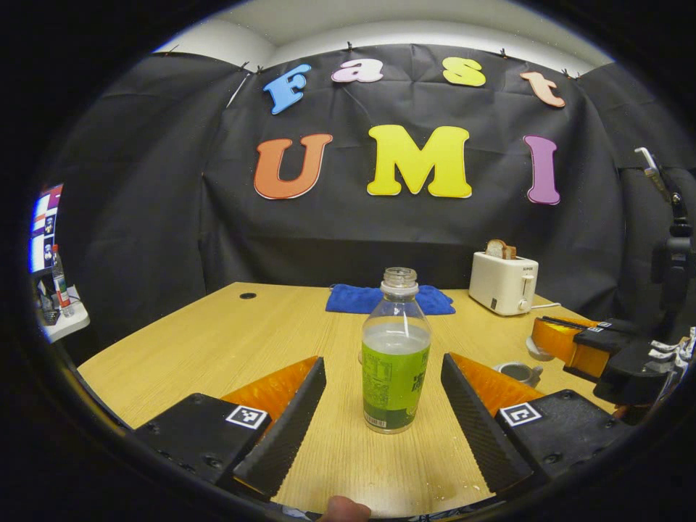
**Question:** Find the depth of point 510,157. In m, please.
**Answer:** 0.569 metres

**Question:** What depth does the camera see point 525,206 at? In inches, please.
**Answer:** 23.1 inches

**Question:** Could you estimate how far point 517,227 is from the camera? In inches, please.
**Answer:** 23.9 inches

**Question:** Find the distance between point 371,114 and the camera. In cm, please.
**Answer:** 66.3 centimetres

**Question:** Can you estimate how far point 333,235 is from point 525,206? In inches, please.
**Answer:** 26.3 inches

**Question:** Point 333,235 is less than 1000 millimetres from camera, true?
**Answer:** Yes

